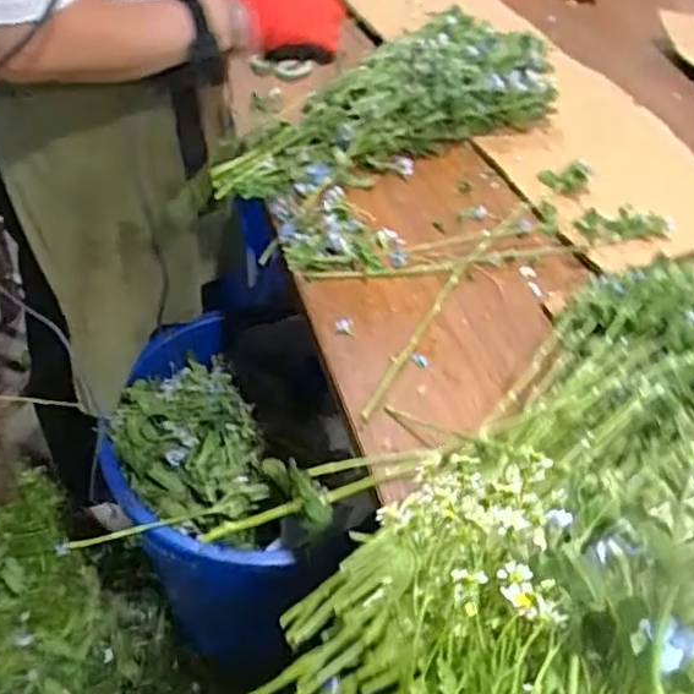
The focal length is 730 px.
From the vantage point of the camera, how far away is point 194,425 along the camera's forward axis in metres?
1.041

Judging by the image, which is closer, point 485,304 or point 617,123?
point 485,304

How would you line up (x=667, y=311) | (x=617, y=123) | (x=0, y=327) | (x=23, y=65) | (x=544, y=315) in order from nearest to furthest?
(x=23, y=65) → (x=667, y=311) → (x=544, y=315) → (x=617, y=123) → (x=0, y=327)

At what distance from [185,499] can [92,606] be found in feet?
1.469

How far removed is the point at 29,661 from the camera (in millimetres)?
1204

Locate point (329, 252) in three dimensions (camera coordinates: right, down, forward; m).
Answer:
(-0.021, -0.116, 0.898)

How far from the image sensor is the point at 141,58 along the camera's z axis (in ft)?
2.256

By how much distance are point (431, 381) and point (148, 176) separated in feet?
1.334

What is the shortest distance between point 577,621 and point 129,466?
76.9 centimetres

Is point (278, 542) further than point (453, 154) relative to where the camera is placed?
No

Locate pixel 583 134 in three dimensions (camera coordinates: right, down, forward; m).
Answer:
(0.367, -0.331, 1.142)

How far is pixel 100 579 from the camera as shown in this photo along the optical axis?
52.10 inches

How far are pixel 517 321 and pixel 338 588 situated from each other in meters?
0.429

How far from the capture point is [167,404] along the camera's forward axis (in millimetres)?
1063

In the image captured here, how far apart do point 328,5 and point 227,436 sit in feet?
1.893

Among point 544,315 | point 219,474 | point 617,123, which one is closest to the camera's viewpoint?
point 544,315

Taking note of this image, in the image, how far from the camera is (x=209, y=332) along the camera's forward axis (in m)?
1.195

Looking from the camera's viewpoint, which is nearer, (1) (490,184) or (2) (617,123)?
(1) (490,184)

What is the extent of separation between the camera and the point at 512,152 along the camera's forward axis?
3.638 ft

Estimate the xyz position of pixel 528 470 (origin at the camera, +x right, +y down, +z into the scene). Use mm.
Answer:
(91, 62, 369)

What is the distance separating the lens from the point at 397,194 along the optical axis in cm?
102.0

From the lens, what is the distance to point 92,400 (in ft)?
3.307

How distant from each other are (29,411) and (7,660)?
0.484 meters
